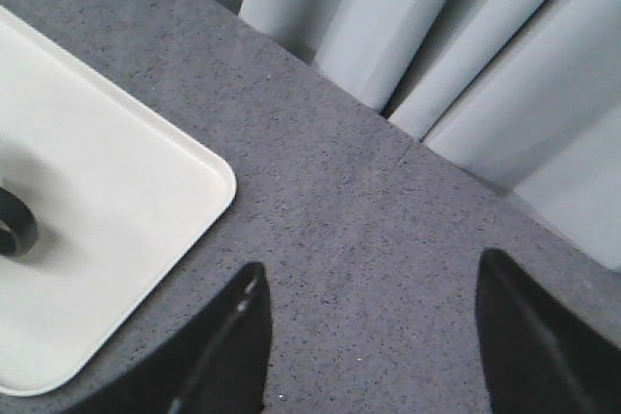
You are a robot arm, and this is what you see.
Query: I'm aiming for the mug at [15, 221]: left or right from here?
Result: With respect to the fingers, the mug at [15, 221] is located on the left.
Query: Tell me the distance from the viewpoint to the mug at [15, 221].
Result: The estimated depth of the mug at [15, 221] from the camera is 348 millimetres.
